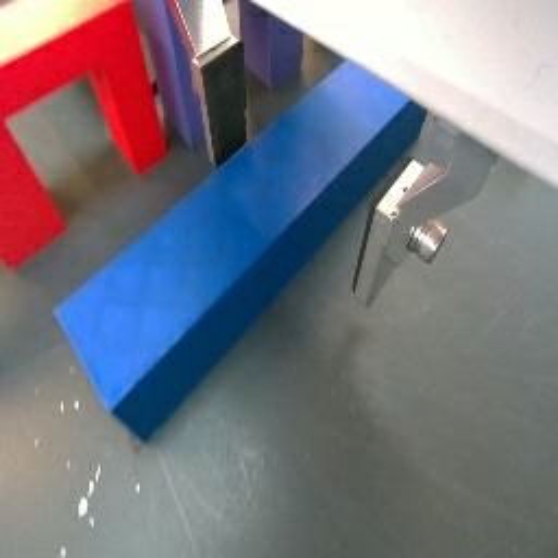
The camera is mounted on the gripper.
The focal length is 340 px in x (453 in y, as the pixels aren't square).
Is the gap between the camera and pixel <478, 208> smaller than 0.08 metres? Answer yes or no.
no
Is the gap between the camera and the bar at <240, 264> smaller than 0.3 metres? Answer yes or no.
yes
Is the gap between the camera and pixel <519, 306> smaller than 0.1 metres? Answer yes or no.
no
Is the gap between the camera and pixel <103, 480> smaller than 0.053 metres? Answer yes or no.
no
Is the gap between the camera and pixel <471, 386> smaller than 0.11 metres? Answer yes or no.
no
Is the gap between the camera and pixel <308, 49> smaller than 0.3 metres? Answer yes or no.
yes
